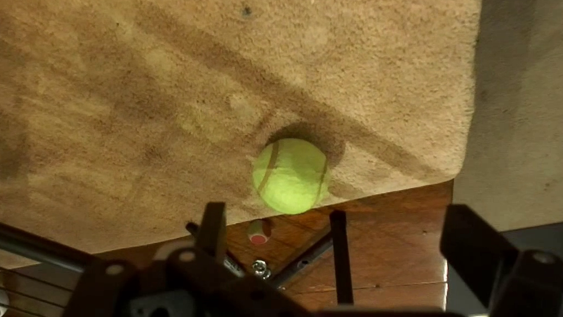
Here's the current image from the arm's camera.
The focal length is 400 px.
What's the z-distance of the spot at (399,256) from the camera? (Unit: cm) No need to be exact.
Approximately 47 centimetres.

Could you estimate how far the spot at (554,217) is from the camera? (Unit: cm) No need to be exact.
It's about 146 centimetres away.

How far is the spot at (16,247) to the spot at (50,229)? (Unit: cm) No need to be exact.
Straight line: 25 centimetres.

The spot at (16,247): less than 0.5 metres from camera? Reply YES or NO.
YES

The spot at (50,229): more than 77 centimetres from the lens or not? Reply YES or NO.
NO

